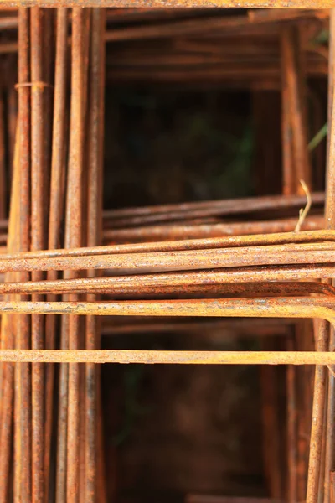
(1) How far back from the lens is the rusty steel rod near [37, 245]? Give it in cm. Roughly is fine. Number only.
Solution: 49
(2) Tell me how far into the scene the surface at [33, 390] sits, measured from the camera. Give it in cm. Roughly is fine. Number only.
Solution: 48
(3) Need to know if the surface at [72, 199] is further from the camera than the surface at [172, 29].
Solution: No
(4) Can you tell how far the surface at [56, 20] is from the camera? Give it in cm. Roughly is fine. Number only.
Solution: 52
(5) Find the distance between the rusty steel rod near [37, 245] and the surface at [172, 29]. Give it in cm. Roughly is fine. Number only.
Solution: 21
